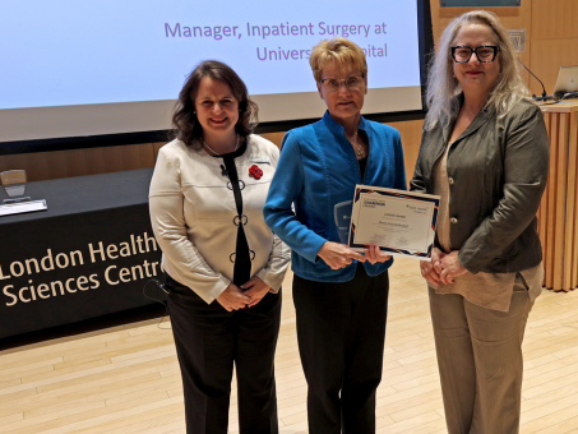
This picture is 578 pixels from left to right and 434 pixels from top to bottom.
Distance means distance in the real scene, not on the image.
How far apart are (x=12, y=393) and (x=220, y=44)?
268 centimetres

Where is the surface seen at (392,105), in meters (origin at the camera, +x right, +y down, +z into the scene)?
(0.93, -1.00, 4.79)

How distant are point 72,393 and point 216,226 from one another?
5.27ft

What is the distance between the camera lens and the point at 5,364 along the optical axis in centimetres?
317

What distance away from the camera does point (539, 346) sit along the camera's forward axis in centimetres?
289

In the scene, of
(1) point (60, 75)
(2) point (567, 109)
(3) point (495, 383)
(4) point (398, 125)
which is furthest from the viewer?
(4) point (398, 125)

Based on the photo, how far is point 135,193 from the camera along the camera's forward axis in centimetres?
364

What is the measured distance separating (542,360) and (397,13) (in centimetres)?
324

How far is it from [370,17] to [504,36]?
332 cm

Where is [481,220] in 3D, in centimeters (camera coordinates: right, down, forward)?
(57, 1, 156)

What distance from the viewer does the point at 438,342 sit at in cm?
182

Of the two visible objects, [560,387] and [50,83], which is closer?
[560,387]

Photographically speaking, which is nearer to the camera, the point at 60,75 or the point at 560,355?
the point at 560,355

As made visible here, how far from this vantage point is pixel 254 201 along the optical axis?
1.77 meters

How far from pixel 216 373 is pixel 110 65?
2710 mm

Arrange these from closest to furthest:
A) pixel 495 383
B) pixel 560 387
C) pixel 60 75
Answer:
pixel 495 383 → pixel 560 387 → pixel 60 75

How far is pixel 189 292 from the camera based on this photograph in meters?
1.81

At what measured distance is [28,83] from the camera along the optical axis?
3.68m

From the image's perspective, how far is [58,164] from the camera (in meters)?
4.19

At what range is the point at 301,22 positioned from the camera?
4.36m

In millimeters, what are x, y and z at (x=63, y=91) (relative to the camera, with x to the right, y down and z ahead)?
(-1509, -844, 3762)

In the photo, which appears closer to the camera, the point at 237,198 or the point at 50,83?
the point at 237,198

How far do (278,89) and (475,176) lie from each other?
301 cm
